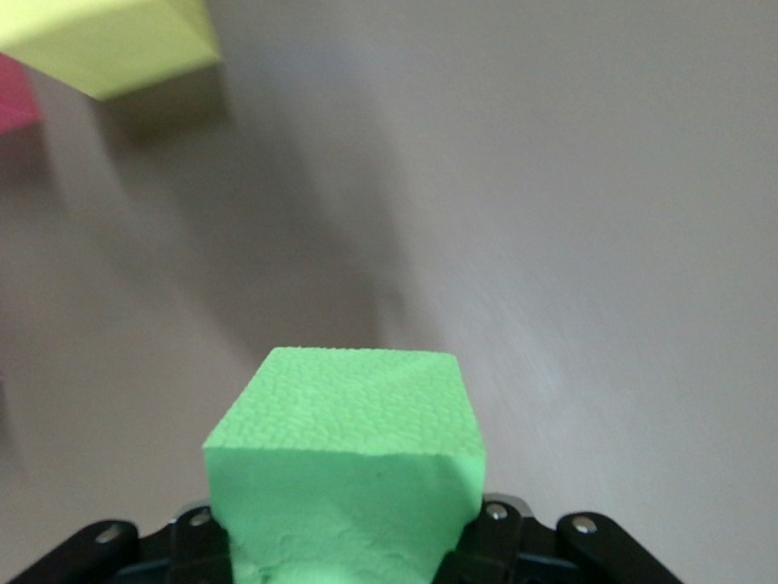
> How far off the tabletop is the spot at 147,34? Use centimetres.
3.5cm.
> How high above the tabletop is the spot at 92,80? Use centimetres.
1.7cm.
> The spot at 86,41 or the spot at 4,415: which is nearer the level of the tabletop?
The spot at 4,415.
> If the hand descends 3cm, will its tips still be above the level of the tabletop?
Yes.
